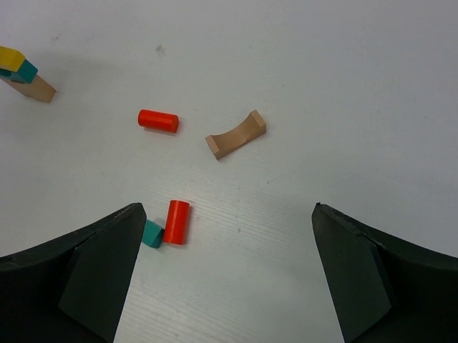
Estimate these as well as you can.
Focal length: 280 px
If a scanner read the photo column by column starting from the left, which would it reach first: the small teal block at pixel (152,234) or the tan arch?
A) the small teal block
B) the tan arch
A)

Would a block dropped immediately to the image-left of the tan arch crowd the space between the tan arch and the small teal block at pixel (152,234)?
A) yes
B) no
A)

